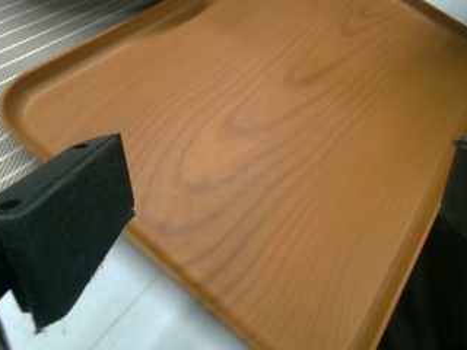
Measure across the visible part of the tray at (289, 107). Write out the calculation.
True span: about 27.5 cm
Edges: (71, 52), (433, 217)
Apparent span = sqrt((433 - 71)^2 + (217 - 52)^2) = 398 px
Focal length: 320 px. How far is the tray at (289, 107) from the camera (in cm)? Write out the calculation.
Depth = focal length * true span / apparent span = 320 * 27.5 / 398 = 22.1 cm
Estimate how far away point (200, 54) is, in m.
0.252
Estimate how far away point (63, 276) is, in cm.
6.5
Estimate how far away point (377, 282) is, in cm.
19.3
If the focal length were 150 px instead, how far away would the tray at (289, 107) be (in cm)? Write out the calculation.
Depth = focal length * true span / apparent span = 150 * 27.5 / 398 = 10.4 cm
